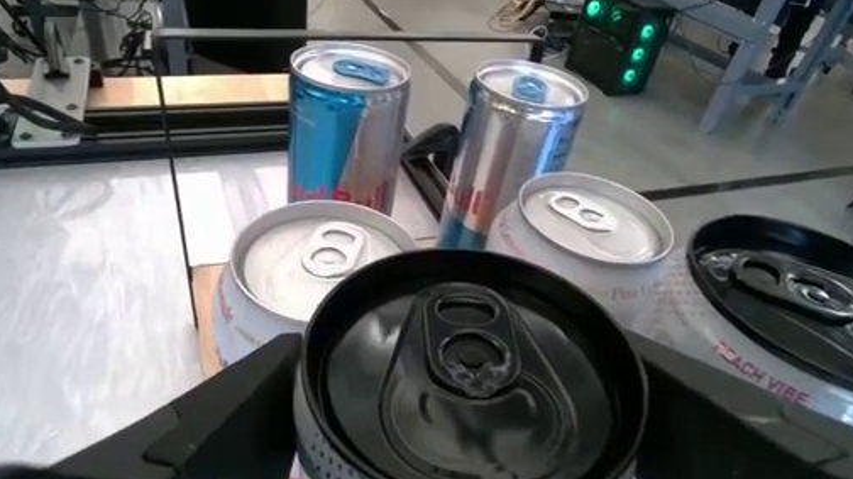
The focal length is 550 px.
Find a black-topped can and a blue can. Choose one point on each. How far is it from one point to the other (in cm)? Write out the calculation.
Black-topped can: at (471, 371), depth: about 9.0 cm
Blue can: at (349, 124), depth: about 22.5 cm
Gap in the image plane: about 8.3 cm
Depth gap = 22.5 - 9.0 = 13.5 cm
Straight-line distance = sqrt(gap in the image plane^2 + depth gap^2) = sqrt(8.3^2 + 13.5^2) = 15.8 cm
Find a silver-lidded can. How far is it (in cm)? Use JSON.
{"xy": [302, 259], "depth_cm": 15.4}
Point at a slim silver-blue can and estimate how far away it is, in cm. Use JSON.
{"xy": [517, 137], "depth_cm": 23.7}
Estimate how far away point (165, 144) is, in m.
0.484
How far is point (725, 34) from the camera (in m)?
2.674
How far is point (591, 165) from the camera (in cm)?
233.1
